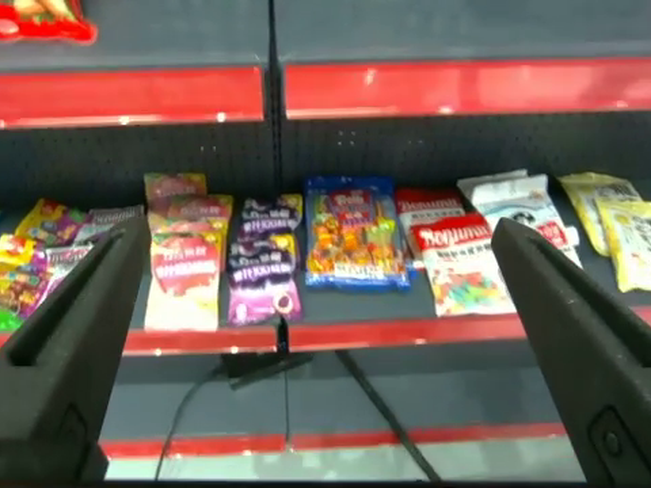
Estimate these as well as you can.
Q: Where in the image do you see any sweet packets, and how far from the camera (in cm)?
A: [353, 237], 73 cm
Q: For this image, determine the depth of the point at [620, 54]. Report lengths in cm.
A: 38 cm.
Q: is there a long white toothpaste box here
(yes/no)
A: No.
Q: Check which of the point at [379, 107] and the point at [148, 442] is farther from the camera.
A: The point at [148, 442].
